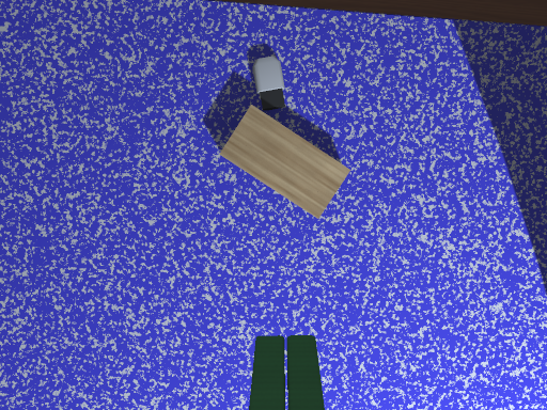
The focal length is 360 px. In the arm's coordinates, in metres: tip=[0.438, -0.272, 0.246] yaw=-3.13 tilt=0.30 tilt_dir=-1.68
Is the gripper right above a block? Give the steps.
Block: at (284, 161)
Going straight down, the gripper lands at: (275, 242)
Gap right in the picture ≈ 0.010 m
Gap up in the picture ≈ 0.081 m
Picture right, in the arm's axes = (cos(yaw), sin(yaw)) = (cos(-3.13), sin(-3.13)) = (-1.000, -0.012)
Picture up, in the arm's axes = (-sin(yaw), cos(yaw)) = (0.012, -1.000)
Move = gap right × picture right + gap up × picture up = 0.010 × (-1.000, -0.012) + 0.081 × (0.012, -1.000) = (-0.009, -0.081) m
New position = tip + move = (0.438, -0.272) + (-0.009, -0.081) = (0.429, -0.353) m
Length of the move = √((-0.009)² + (-0.081)²) = 0.081 m
Lined up (within 0.02 m)? 0.081 ≥ 0.02, so no
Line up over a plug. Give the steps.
Plug: at (269, 82)
Going straight down, the gripper lands at: (275, 242)
Gap right in the picture ≈ -0.003 m
Gap up in the picture ≈ 0.159 m
Picture right, in the arm's axes = (cos(yaw), sin(yaw)) = (cos(-3.13), sin(-3.13)) = (-1.000, -0.012)
Picture up, in the arm's axes = (-sin(yaw), cos(yaw)) = (0.012, -1.000)
Move = gap right × picture right + gap up × picture up = -0.003 × (-1.000, -0.012) + 0.159 × (0.012, -1.000) = (0.005, -0.159) m
New position = tip + move = (0.438, -0.272) + (0.005, -0.159) = (0.443, -0.431) m
Length of the move = √(0.005² + (-0.159)²) = 0.159 m
Lined up before moving (within 0.02 m)? 0.159 ≥ 0.02, so no
